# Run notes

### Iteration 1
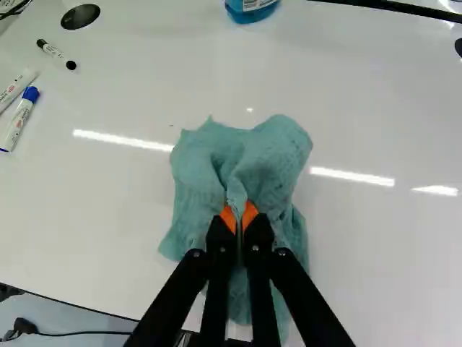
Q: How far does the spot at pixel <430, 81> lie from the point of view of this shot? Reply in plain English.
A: It's about 28.4 centimeters away.
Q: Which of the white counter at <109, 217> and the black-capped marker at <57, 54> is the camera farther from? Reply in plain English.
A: It's the black-capped marker.
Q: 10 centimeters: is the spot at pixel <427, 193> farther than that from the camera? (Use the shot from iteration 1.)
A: Yep.

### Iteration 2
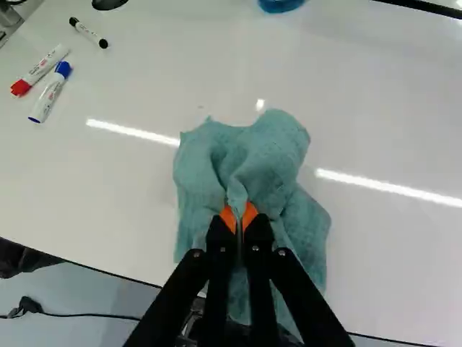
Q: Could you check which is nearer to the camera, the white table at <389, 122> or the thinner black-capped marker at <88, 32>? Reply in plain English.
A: the white table
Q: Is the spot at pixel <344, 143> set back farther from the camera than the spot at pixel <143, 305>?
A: Nope.
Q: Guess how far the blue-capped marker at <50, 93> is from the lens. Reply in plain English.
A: 27.6 centimeters or so.

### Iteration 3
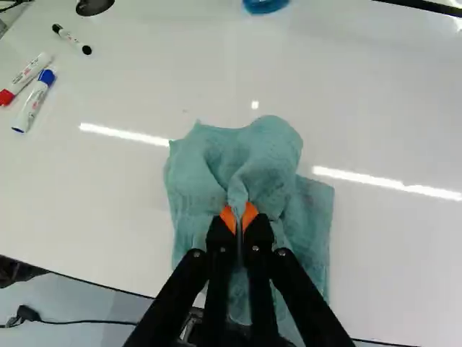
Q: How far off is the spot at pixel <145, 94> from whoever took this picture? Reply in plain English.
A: 28.1 centimeters, roughly.
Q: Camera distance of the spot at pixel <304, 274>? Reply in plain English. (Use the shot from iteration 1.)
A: Around 10.8 centimeters.
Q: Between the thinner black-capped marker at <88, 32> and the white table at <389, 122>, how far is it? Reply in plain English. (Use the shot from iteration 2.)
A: roughly 55.3 centimeters

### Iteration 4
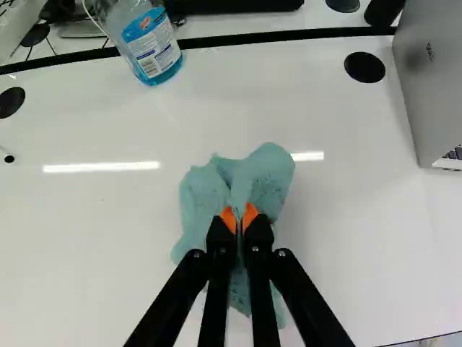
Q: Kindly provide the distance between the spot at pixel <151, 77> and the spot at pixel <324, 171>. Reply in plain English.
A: I get 39.5 centimeters.
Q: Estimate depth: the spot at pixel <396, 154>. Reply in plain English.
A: 31.8 centimeters.
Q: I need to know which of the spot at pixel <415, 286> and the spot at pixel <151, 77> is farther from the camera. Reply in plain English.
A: That would be the spot at pixel <151, 77>.
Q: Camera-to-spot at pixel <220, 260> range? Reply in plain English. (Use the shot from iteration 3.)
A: Estimated at 10.9 centimeters.
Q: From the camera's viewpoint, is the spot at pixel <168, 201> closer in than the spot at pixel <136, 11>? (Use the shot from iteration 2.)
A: Yep.
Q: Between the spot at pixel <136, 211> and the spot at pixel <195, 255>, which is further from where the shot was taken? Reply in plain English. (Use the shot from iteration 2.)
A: The spot at pixel <136, 211> is more distant.
